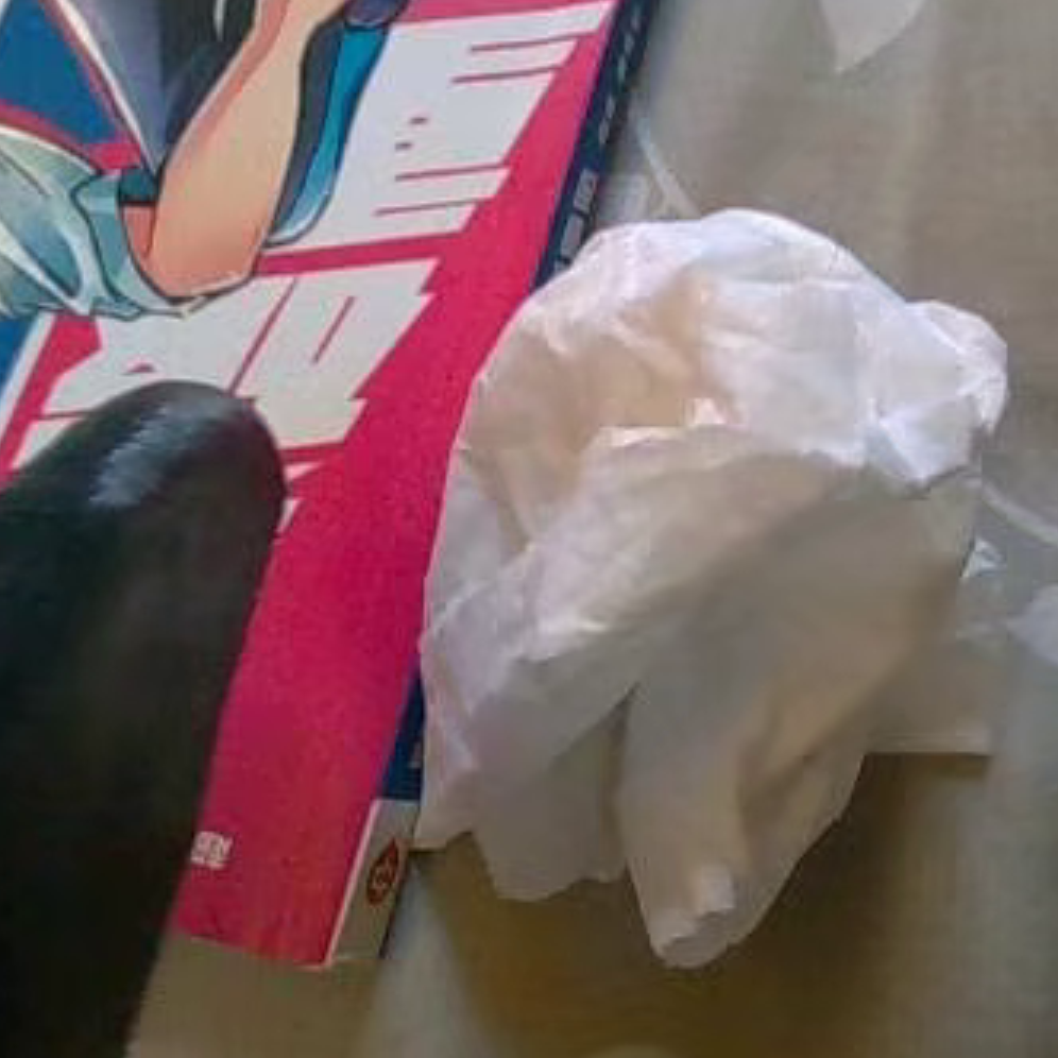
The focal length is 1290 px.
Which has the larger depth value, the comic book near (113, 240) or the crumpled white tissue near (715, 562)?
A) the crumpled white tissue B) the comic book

B

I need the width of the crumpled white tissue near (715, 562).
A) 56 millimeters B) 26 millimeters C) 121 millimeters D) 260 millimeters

A

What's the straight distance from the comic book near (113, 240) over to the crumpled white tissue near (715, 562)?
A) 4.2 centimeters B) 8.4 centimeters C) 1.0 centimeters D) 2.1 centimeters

B

